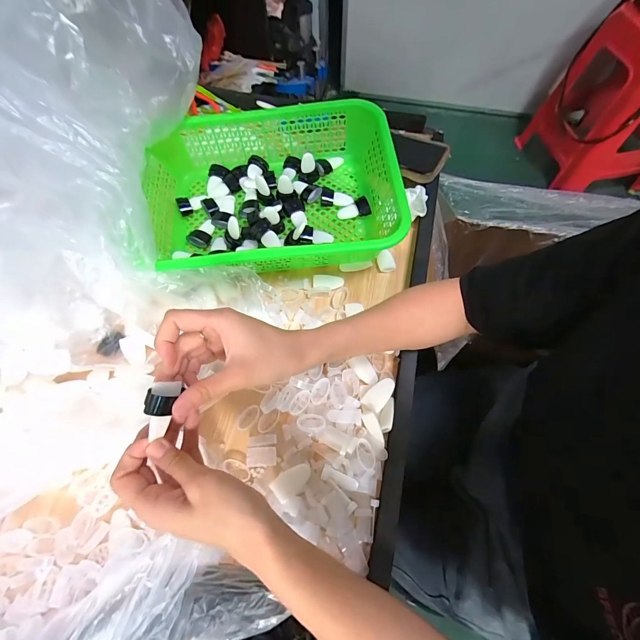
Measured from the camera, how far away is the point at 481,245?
25.93 inches

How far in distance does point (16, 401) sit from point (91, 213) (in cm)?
22.7

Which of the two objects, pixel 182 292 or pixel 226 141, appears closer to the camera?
pixel 182 292

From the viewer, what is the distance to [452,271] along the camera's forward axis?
76.3 cm

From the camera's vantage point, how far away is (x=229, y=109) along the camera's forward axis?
0.69 metres

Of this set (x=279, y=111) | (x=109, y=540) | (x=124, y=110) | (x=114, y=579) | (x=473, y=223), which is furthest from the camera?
(x=473, y=223)

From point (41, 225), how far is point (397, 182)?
1.390ft

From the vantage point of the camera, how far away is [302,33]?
1395 millimetres

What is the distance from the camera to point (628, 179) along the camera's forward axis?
1351 mm

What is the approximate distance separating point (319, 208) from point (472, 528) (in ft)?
1.58

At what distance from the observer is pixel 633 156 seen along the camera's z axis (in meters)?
1.26

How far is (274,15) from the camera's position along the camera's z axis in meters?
1.24

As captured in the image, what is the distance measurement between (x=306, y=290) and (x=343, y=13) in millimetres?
2639

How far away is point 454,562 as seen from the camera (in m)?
0.40

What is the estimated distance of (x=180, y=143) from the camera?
536 mm

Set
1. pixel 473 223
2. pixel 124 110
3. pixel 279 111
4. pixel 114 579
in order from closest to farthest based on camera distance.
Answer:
1. pixel 114 579
2. pixel 124 110
3. pixel 279 111
4. pixel 473 223

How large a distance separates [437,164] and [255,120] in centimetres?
29.1

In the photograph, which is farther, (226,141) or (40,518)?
(226,141)

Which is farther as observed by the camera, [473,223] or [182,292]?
[473,223]

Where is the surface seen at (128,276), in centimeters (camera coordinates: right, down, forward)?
(-21.9, -5.0, 38.5)

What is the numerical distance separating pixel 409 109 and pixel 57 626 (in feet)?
7.21

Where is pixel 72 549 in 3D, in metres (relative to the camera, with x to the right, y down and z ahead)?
(-0.248, 0.230, 0.336)

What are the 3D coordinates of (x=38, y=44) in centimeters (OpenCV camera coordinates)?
(-28.3, -27.7, 33.7)
